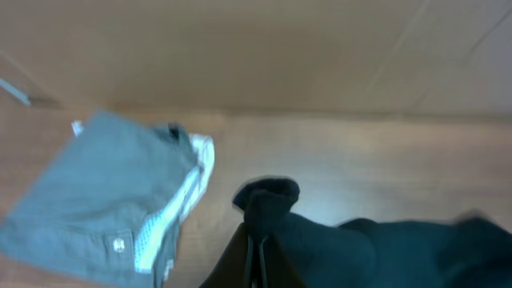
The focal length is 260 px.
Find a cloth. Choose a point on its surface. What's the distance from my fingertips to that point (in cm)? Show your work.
Where the fingertips would meet: at (254, 236), depth ≈ 9.5 cm
Cloth: at (116, 192), depth ≈ 44.5 cm
Ahead = object depth - fingertip depth = 44.5 - 9.5 = 35.0 cm
Right of the fingertips ≈ -24.1 cm
Down from the fingertips ≈ 4.9 cm
Total distance = √(ahead² + right² + down²) = √(35.0² + (-24.1)² + 4.9²) = 42.8 cm
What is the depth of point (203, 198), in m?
0.525
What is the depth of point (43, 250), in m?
0.385
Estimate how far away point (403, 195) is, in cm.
53.4
